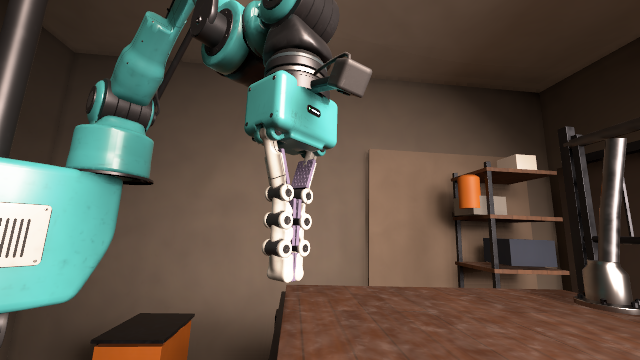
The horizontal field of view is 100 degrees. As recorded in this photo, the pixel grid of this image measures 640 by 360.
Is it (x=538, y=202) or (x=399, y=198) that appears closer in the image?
(x=399, y=198)

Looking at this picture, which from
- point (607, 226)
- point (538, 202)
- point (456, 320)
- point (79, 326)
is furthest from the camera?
point (538, 202)

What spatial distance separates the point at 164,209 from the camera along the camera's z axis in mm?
2413

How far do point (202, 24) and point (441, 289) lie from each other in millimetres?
1281

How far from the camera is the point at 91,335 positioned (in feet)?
7.18

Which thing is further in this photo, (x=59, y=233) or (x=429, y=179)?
(x=429, y=179)

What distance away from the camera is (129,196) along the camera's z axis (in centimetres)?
240.5

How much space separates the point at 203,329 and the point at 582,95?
13.167 ft

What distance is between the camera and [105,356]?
1.47 m

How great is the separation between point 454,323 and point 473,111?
107.72 inches

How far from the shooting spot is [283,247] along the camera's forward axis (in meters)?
0.23

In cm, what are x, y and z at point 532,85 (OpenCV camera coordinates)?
(224.9, -100.0, 286.8)

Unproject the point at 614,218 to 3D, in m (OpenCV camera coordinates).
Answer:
(1.106, 0.145, 1.018)

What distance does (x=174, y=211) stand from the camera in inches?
95.20

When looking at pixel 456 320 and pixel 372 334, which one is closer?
pixel 372 334

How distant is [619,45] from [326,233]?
9.543ft

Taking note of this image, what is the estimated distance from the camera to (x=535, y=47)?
2294mm

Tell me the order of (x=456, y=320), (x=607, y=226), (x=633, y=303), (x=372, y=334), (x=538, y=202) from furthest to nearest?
(x=538, y=202) > (x=607, y=226) > (x=633, y=303) > (x=456, y=320) > (x=372, y=334)

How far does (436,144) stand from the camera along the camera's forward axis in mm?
2777

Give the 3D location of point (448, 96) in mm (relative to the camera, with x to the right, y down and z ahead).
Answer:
(1370, -890, 2889)

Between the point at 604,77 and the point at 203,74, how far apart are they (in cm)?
364.9

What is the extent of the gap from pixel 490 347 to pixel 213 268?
2240 millimetres

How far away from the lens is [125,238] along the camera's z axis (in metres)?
2.34
